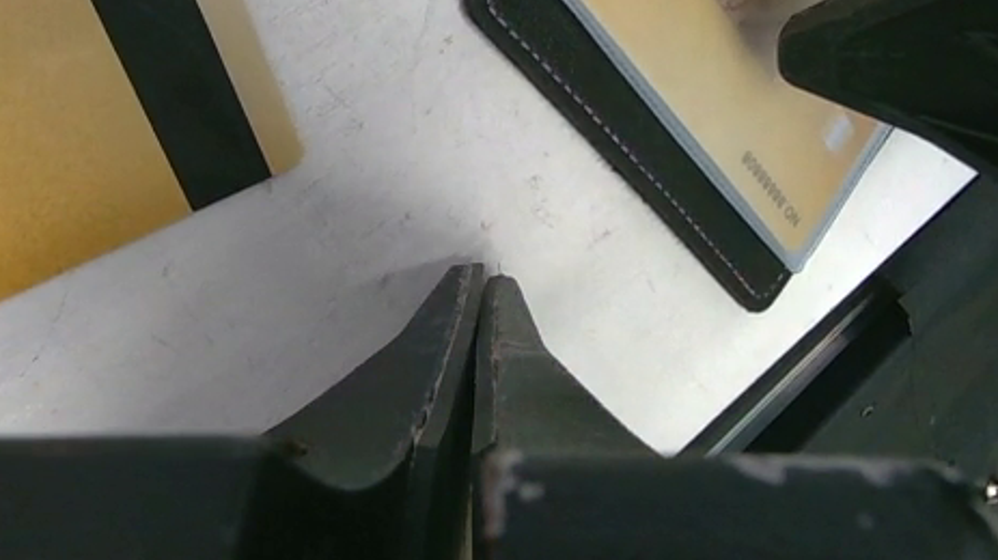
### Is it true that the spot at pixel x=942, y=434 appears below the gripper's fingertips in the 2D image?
yes

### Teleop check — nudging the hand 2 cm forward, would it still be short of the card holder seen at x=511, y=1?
yes

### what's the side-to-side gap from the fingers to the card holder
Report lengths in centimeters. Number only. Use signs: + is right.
+0.5

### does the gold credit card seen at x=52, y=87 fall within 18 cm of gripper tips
yes

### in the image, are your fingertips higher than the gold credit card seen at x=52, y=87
no

